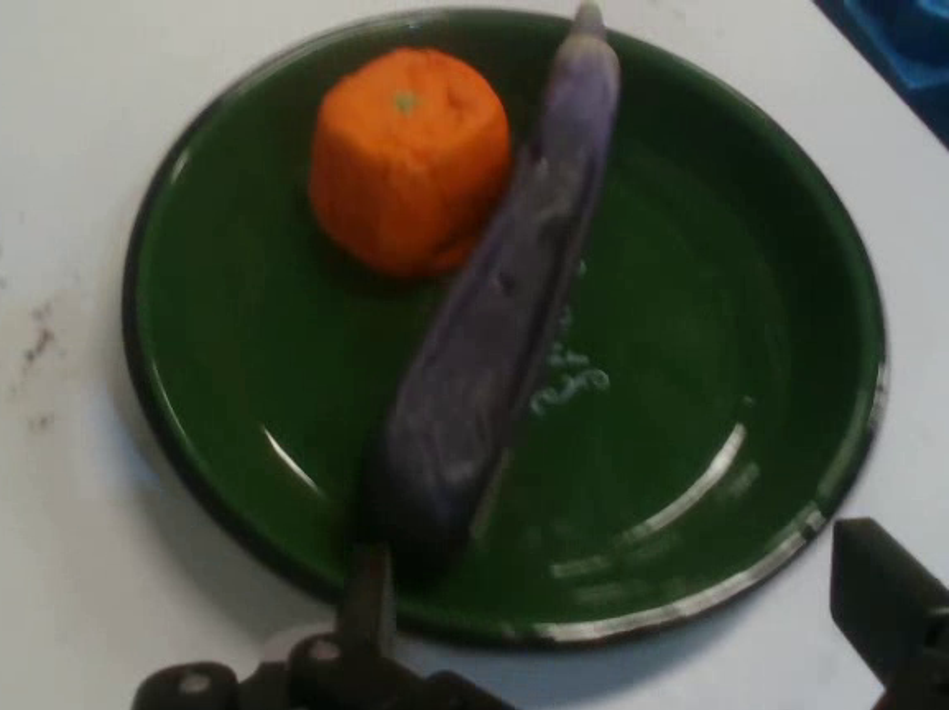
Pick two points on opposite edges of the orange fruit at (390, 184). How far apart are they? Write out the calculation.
Real span ≈ 6.7 cm
Edge pixels: (352, 255), (459, 59)
Apparent span = √((459 - 352)² + (255 - 59)²) = 223 px
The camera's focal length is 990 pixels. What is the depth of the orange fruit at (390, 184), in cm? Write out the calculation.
Distance = focal length · real span / apparent span = 990 · 6.7 / 223 = 29.7 cm
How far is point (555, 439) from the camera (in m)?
0.299
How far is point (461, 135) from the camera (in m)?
0.291
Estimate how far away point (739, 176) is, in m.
0.341
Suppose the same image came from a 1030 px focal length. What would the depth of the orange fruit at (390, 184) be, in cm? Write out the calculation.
Distance = focal length · real span / apparent span = 1030 · 6.7 / 223 = 30.9 cm
